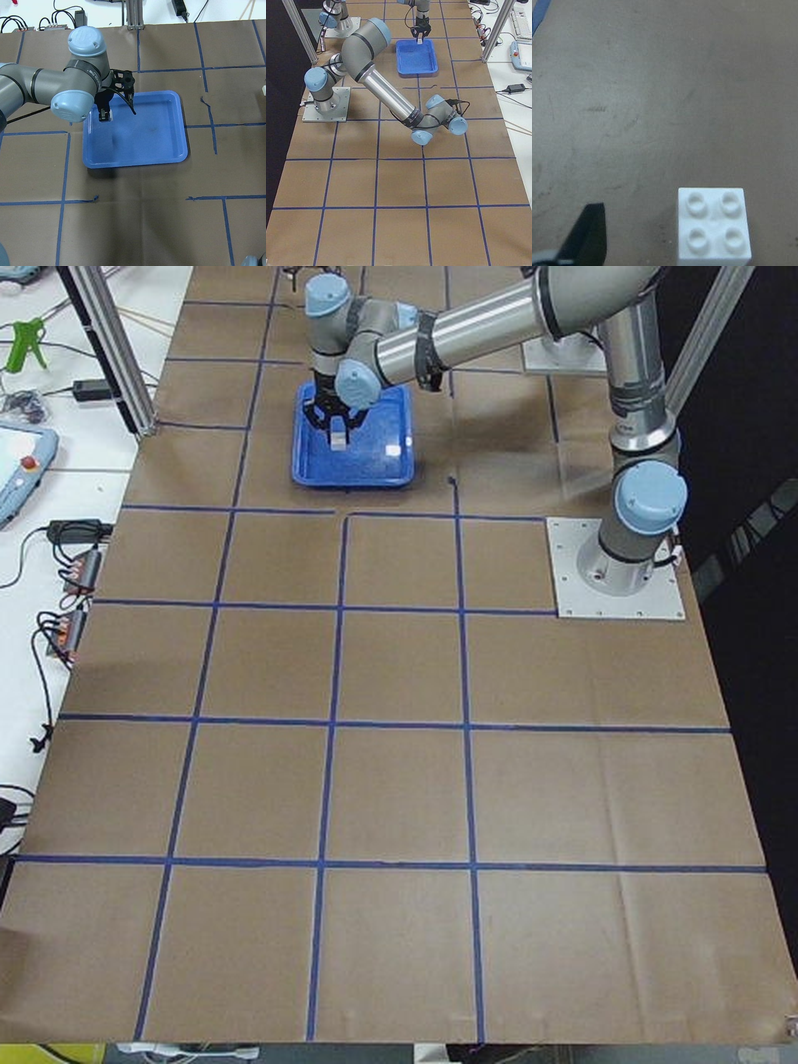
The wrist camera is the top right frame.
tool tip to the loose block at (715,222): 0.7 centimeters
